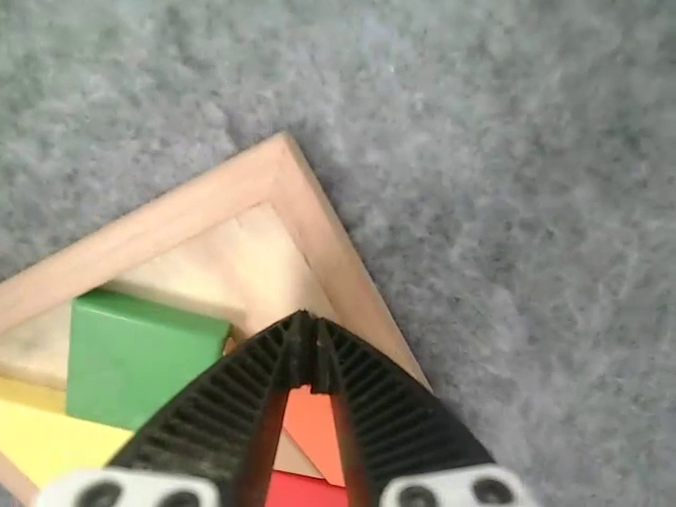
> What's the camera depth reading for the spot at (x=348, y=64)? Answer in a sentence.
In camera coordinates, the spot at (x=348, y=64) has a depth of 9.9 cm.
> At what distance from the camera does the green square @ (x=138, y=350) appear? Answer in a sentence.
The z-distance from the camera to the green square @ (x=138, y=350) is 11.5 cm.
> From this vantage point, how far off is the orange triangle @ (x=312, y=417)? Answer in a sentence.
The distance between the lens and the orange triangle @ (x=312, y=417) is 12.3 cm.
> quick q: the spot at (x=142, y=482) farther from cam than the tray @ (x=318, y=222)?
nope
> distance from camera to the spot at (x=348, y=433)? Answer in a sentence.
The depth of the spot at (x=348, y=433) is 9.5 cm.
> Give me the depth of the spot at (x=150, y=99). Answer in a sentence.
Relative to the camera, the spot at (x=150, y=99) sits at a depth of 10.2 cm.
